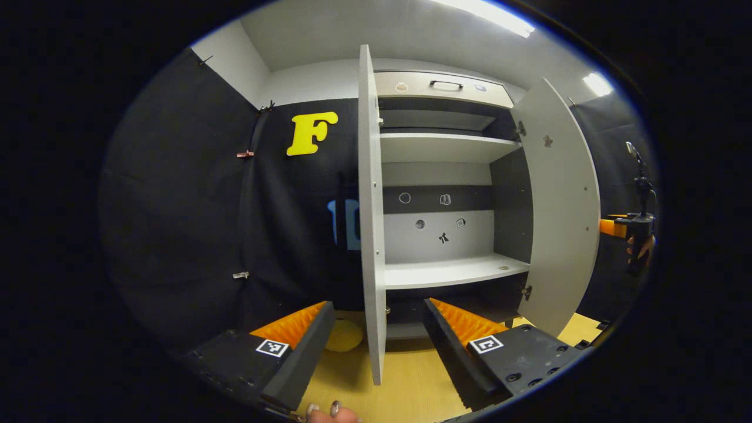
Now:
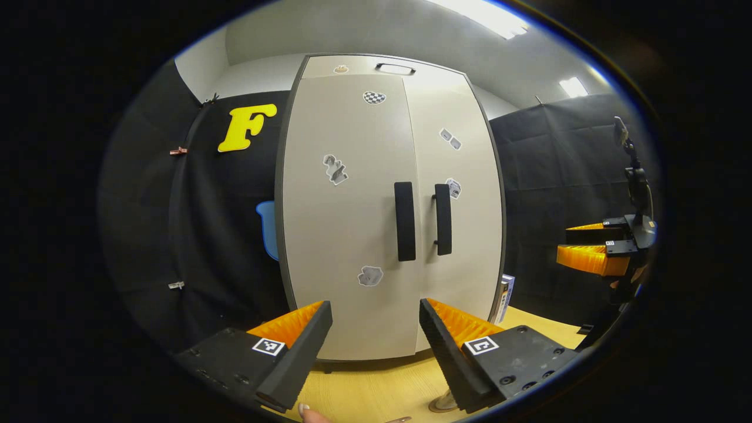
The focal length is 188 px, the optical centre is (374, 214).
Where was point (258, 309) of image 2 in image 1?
[319, 296]
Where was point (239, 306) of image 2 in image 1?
[301, 294]
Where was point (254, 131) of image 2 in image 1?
[319, 137]
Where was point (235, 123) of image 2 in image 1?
[300, 129]
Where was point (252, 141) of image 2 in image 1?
[319, 146]
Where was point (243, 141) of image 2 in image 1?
[310, 146]
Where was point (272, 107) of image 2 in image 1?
[333, 114]
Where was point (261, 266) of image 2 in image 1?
[328, 257]
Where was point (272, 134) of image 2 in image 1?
[338, 140]
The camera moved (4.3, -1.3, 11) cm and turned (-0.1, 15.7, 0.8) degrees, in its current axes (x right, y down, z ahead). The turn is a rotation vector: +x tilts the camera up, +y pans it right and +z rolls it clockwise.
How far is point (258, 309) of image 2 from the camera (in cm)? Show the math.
Match in image 1: (319, 296)
Lens distortion: too large to triangulate
Estimated depth ≈ 67.7 cm
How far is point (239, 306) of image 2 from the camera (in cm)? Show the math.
Match in image 1: (301, 294)
Lens distortion: too large to triangulate
Estimated depth ≈ 63.6 cm
